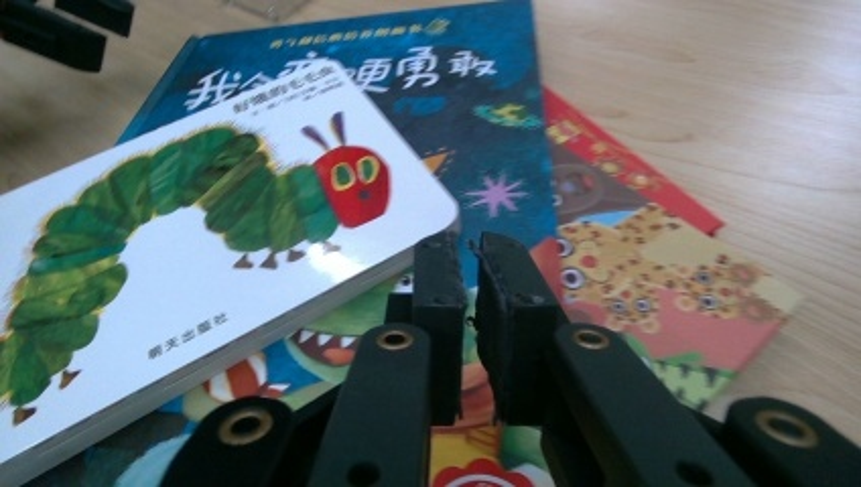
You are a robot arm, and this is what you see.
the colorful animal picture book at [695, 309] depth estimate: 5.6 inches
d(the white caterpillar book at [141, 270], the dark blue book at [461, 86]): 6.2 inches
